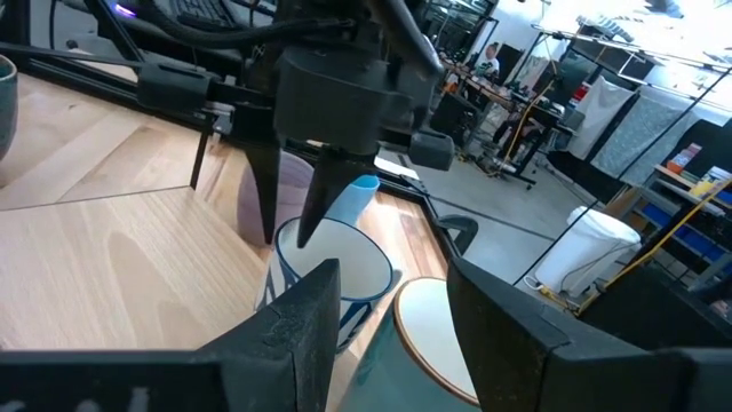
When the white blue-rimmed mug at 370,276 is moved to the white bin at 601,238, does it go right or left in the photo? -> Right.
does moving the white bin at 601,238 to the white blue-rimmed mug at 370,276 mean bringing it closer to the camera or farther from the camera? -> Closer.
Going by the image alone, is the blue mug at 410,378 on the right or the left of the white bin at 601,238? -> Left.
To get the blue mug at 410,378 onto the white blue-rimmed mug at 370,276, is the required image direction down or up? -> Up.
compared to the blue mug at 410,378, is the white bin at 601,238 closer to or farther from the camera? -> Farther.
